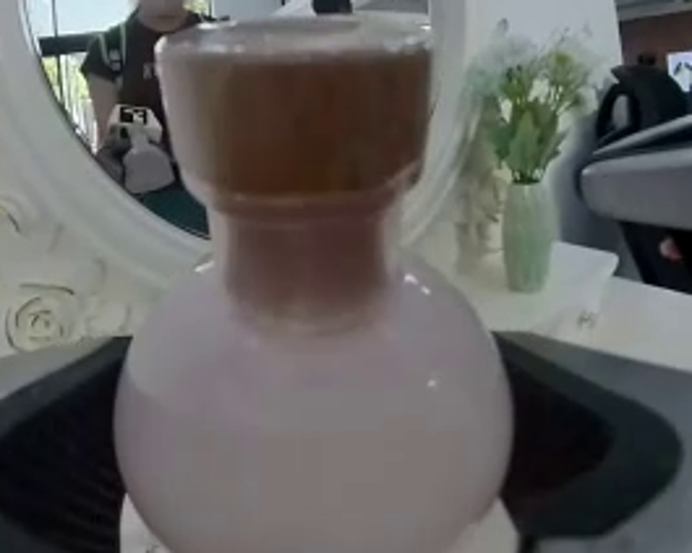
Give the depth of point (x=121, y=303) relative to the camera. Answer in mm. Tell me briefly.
312 mm from the camera.

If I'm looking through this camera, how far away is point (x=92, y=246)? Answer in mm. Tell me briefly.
Depth: 277 mm.

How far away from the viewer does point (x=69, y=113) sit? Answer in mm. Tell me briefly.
Approximately 244 mm.

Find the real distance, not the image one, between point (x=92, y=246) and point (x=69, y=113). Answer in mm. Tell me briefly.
Around 108 mm.

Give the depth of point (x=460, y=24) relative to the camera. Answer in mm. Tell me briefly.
396 mm, roughly.

